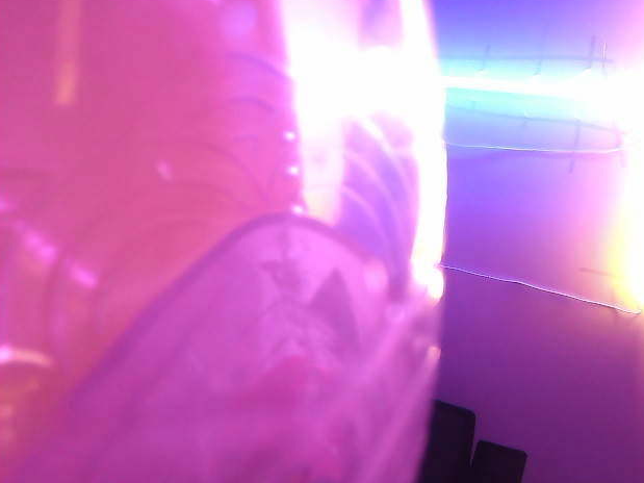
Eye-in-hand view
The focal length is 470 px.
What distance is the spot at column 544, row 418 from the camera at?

5 feet

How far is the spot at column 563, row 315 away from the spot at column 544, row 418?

1 foot

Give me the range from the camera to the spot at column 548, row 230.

5 feet

